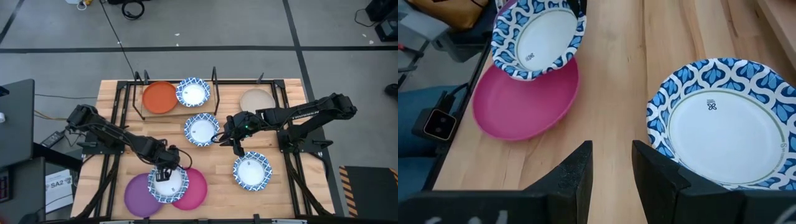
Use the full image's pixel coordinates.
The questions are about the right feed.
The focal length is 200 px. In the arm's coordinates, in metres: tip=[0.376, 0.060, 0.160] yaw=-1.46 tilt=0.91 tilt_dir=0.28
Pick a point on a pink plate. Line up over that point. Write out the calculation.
Pink plate: pixel (525, 99)
Going straight down, the gripper lands at: (633, 194)
Offset right in the picture ~ -0.173 m
Offset up in the picture ~ 0.163 m
Picture right, in the arm's axes = (cos(yaw), sin(yaw)) = (cos(-1.46), sin(-1.46)) = (0.111, -0.994)
Picture up, in the arm's axes = (-sin(yaw), cos(yaw)) = (0.994, 0.111)
Move = offset right * picture right + offset up * picture up = -0.173 * (0.111, -0.994) + 0.163 * (0.994, 0.111) = (0.143, 0.190) m
Goal = tip + move = (0.376, 0.060) + (0.143, 0.190) = (0.519, 0.250) m
Distance to move = sqrt(0.143**2 + 0.190**2) = 0.238 m
Lined up before the move (within 0.02 m)? 0.238 >= 0.02, so no
